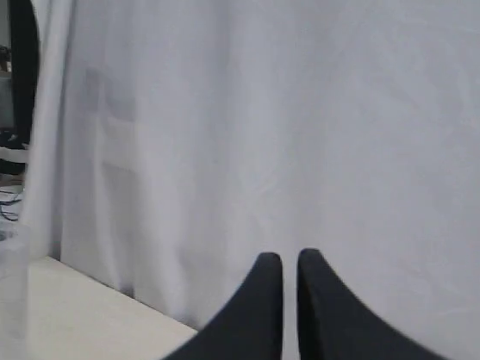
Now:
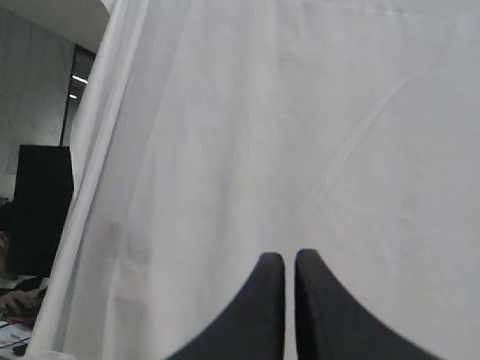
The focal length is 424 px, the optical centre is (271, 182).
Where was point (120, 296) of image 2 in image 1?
[106, 162]
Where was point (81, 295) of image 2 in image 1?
[68, 163]
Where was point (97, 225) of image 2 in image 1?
[74, 74]
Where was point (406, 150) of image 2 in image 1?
out of view
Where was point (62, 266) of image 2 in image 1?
[40, 127]
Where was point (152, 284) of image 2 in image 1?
[140, 146]
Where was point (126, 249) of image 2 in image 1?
[107, 102]
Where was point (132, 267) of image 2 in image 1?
[116, 125]
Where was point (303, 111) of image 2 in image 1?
out of view
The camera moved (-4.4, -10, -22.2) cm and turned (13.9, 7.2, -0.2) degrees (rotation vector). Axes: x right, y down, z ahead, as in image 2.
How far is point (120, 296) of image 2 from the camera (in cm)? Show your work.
In image 1: (106, 162)
Lens distortion: small
With the camera's turn undone = (106, 162) rotated by (-13.9, -7.2, 0.2) degrees = (37, 267)
Disparity in x = 37 - 120 = -83 px
Pixels from centre = 37 - 271 = -234 px
Depth = (focal length · move right - pixels from centre · move ahead) / disparity = (424 · (-4.4) - (-234) · (-22.2)) / (-83) = (-1865.6 - 5194.8) / (-83) = -7060.4 / (-83) = 85.1 cm
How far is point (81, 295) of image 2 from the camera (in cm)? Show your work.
In image 1: (68, 163)
Lens distortion: small
With the camera's turn undone = (68, 163) rotated by (-13.9, -7.2, 0.2) degrees = (-7, 269)
Disparity in x = -7 - 81 = -88 px
Pixels from centre = -7 - 271 = -278 px
Depth = (focal length · move right - pixels from centre · move ahead) / disparity = (424 · (-4.4) - (-278) · (-22.2)) / (-88) = (-1865.6 - 6171.6) / (-88) = -8037.2 / (-88) = 91.3 cm
